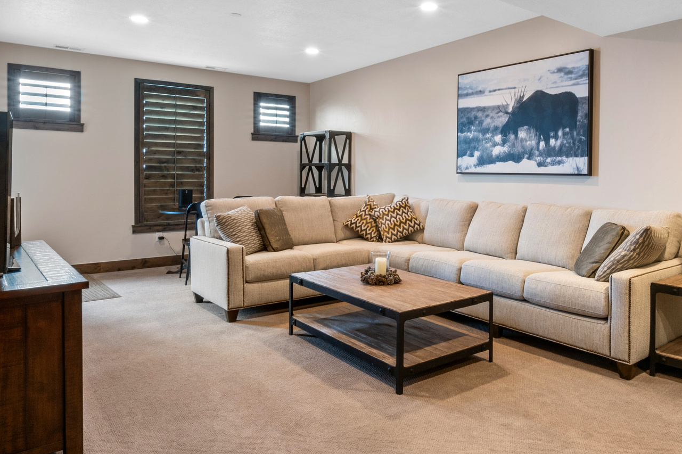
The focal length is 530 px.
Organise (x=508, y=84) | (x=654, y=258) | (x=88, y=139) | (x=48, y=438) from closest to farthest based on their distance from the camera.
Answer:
(x=48, y=438)
(x=654, y=258)
(x=508, y=84)
(x=88, y=139)

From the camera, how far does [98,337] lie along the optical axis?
4051 millimetres

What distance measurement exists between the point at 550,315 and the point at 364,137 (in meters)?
3.89

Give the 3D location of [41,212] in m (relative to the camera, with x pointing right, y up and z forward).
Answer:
(-3.15, 0.18, 6.23)

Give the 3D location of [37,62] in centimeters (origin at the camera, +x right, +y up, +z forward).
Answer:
(-318, 178, 608)

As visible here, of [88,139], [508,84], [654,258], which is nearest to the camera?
[654,258]

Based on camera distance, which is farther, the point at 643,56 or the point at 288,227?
the point at 288,227

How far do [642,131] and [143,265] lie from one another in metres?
5.71

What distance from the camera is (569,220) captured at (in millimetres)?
3834

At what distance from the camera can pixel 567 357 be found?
10.8ft

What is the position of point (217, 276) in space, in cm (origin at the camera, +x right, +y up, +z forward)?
(-97, -39, 452)

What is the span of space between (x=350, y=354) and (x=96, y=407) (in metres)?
1.38

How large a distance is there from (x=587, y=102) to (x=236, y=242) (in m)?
3.09

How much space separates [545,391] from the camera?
9.14 ft

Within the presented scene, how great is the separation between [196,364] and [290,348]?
0.59 metres

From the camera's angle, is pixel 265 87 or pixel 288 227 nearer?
pixel 288 227

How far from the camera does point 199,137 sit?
23.2 ft

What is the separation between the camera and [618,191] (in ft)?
12.5

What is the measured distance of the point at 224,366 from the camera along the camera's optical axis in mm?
3397

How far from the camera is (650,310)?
9.55ft

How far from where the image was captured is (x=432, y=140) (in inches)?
219

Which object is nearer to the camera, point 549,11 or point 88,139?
point 549,11

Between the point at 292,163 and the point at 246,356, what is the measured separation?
4.58 metres
